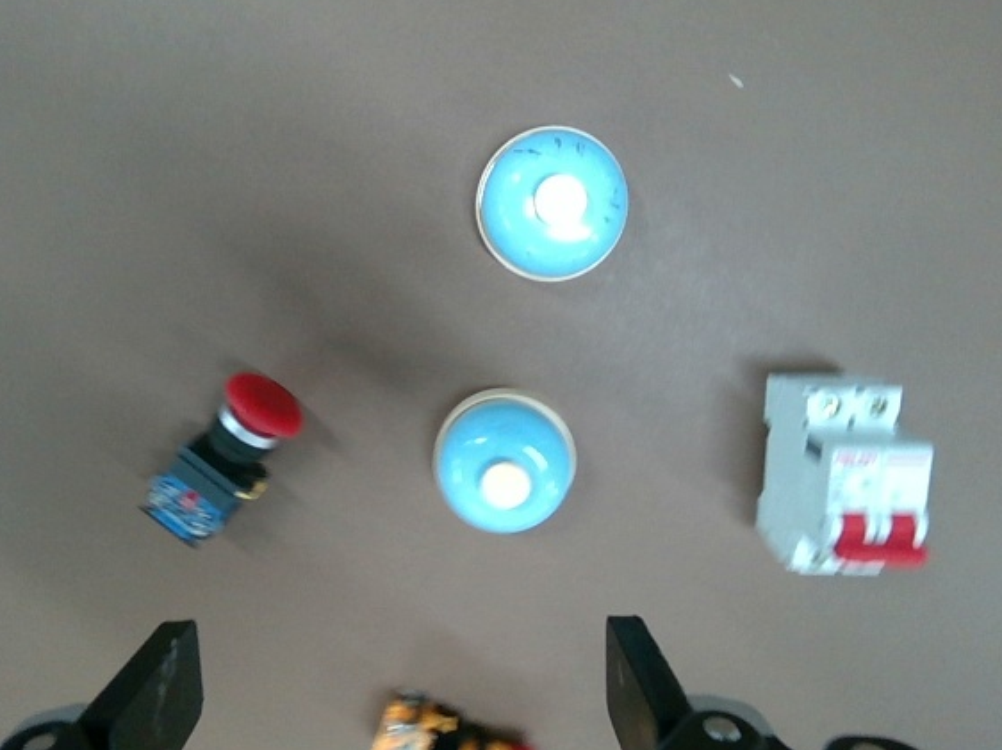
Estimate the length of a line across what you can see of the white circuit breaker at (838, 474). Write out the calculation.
True span ≈ 6.5 cm
Endpoints: (766, 470), (928, 481)
Span in the image = √((928 − 766)² + (481 − 470)²) = 162 px
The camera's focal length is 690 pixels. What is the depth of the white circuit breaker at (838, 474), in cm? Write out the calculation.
Depth = focal length × true span ÷ span in the image = 690 × 6.5 ÷ 162 = 27.7 cm
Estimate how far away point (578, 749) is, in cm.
35.3
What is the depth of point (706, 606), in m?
0.33
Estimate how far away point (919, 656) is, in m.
0.33
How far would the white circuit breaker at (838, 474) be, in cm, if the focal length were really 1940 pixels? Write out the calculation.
Depth = focal length × true span ÷ span in the image = 1940 × 6.5 ÷ 162 = 77.8 cm
